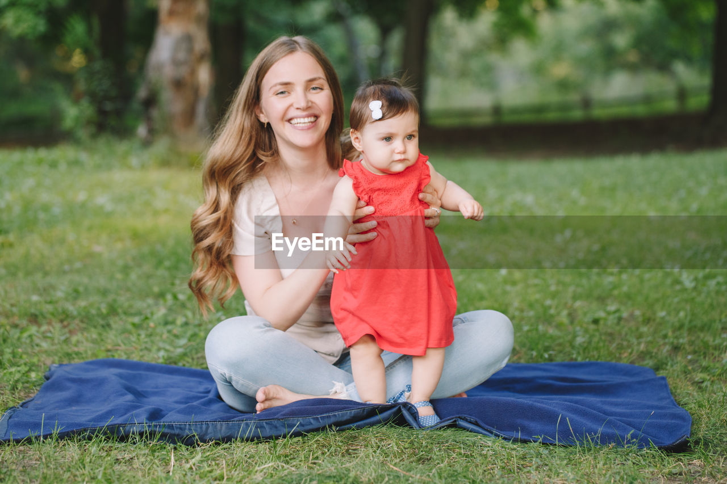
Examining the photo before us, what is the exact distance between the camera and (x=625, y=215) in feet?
24.2

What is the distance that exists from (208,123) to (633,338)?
26.3ft

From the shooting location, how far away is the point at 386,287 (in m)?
2.67

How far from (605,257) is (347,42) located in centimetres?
2170

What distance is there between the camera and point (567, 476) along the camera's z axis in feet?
7.91

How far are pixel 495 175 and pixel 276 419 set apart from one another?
929 centimetres

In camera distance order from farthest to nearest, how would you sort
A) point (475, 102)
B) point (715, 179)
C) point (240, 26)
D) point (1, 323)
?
point (475, 102), point (240, 26), point (715, 179), point (1, 323)

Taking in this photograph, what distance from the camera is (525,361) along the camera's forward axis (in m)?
4.00

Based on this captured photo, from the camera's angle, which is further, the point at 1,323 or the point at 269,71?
the point at 1,323

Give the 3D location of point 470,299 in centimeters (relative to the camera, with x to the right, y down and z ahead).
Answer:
(78, 42, 493)

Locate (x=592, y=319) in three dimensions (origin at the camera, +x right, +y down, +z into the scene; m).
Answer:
(1.51, 0.51, 4.47)

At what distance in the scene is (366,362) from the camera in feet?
9.00

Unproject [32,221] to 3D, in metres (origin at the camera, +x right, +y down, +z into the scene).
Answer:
(-3.36, -0.21, 6.89)

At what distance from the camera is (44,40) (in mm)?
18344

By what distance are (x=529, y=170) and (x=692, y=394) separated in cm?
901

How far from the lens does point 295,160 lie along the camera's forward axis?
3.10 m

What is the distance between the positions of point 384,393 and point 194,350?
1.68 m

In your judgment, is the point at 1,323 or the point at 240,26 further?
the point at 240,26

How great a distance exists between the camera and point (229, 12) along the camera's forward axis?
18.8 m

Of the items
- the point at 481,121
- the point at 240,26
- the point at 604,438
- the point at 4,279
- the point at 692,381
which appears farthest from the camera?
the point at 481,121

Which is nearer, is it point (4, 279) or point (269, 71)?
point (269, 71)

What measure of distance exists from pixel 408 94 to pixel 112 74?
1080 centimetres

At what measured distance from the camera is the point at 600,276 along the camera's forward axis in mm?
5402
